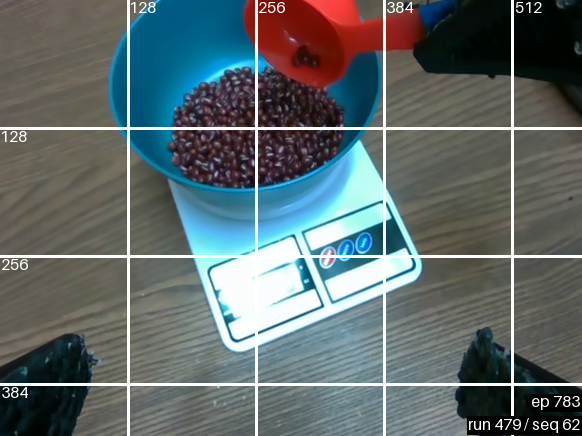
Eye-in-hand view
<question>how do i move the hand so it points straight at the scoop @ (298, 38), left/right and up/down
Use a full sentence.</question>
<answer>To point right at the scoop @ (298, 38), I need to shift 0.4 inches right and 2.6 inches up.</answer>
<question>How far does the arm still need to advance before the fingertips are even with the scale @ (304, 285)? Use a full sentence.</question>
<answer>In the gripper's forward direction, the gap from the tips to the scale @ (304, 285) measures 6.3 inches.</answer>
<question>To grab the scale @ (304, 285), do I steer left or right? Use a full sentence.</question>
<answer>In this image, the scale @ (304, 285) sits on the gripper's right.</answer>
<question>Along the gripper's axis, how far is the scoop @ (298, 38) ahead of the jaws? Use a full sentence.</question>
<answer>Only counting the approach direction, the scoop @ (298, 38) is forward of the fingertip plane by 6.9 inches.</answer>
